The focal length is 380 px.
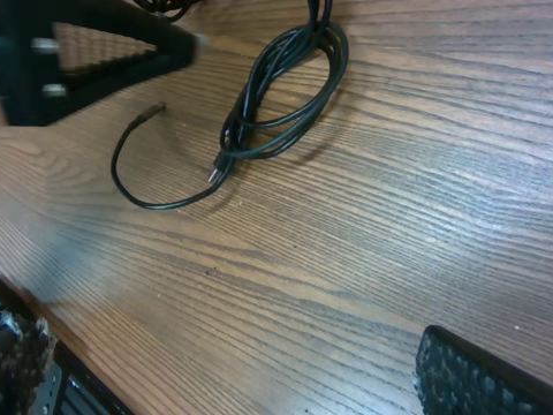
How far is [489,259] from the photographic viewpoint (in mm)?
223

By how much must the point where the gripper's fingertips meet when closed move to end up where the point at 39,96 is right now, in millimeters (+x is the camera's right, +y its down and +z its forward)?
(-89, -81, 52)

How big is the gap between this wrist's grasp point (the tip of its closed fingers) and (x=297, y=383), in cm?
20.4

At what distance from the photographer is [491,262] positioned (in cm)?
22.3

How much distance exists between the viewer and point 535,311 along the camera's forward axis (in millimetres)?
212

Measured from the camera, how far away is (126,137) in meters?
0.382

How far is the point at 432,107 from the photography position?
0.242 metres

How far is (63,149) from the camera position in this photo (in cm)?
43.9

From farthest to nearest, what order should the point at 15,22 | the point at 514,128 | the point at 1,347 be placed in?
1. the point at 514,128
2. the point at 15,22
3. the point at 1,347

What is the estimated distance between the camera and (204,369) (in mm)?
315

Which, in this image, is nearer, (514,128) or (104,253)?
(514,128)

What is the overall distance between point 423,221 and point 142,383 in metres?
0.295

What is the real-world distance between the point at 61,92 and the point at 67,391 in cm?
36.6

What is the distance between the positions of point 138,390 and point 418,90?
0.355 meters

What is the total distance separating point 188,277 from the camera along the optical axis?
0.329m

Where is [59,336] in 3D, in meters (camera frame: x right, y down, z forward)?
(-0.261, 0.155, 0.423)

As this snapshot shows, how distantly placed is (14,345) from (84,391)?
1.203 feet

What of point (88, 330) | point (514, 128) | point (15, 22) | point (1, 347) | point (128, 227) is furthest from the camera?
point (88, 330)

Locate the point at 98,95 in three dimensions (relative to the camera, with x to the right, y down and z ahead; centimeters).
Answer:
(-8.2, -5.2, 16.3)

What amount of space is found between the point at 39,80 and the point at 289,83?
0.188 m

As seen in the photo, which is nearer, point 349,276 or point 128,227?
point 349,276

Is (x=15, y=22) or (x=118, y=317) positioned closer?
(x=15, y=22)

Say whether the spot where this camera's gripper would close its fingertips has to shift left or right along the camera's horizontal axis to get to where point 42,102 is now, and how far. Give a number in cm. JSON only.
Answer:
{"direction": "left", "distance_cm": 8.9}

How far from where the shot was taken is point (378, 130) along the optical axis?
0.843 ft

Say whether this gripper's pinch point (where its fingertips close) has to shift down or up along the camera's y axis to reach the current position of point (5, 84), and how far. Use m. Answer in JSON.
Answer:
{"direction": "up", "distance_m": 0.085}

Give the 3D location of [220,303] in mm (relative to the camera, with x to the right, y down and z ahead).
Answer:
(-47, 81, 311)

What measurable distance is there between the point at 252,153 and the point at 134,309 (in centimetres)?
20.3
